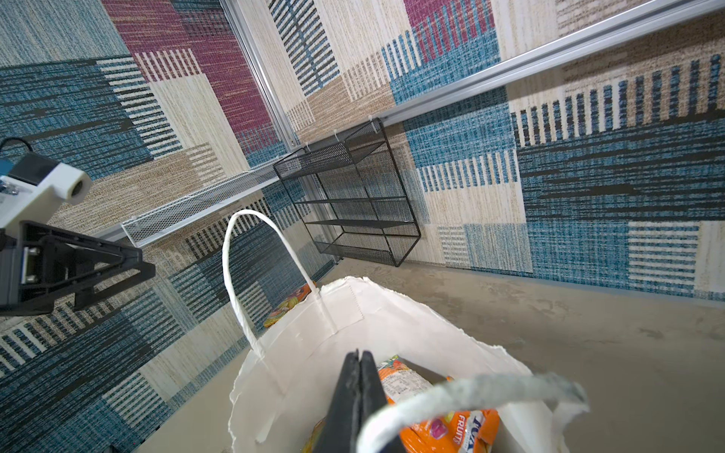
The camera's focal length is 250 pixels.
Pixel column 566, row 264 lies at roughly 49.8 centimetres from the camera.
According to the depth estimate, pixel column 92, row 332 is 55.4 centimetres from the camera.
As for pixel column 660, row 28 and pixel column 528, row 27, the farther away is pixel column 528, row 27.
